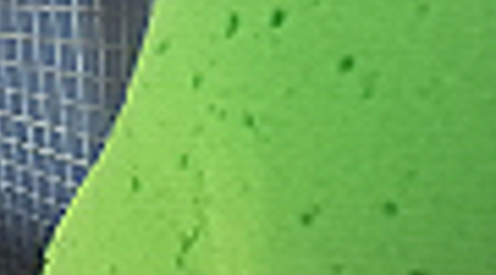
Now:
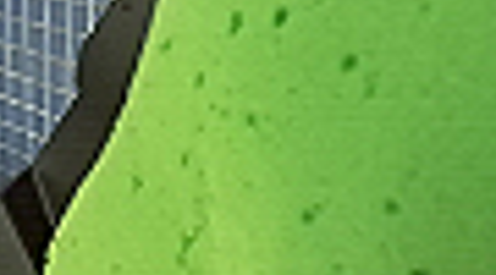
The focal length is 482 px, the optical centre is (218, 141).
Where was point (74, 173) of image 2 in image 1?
hidden
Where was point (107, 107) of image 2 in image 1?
hidden
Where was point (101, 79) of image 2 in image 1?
hidden
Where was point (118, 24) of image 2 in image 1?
hidden
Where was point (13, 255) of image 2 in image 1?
out of view
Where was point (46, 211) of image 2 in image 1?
out of view
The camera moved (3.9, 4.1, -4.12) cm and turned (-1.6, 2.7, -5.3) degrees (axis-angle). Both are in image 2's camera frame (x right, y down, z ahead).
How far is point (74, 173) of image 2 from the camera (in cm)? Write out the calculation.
In image 1: hidden, so can't triangulate
Depth by eye ~ 46.8 cm
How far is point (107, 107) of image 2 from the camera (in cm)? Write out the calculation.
In image 1: hidden, so can't triangulate
Depth by eye ~ 39.0 cm
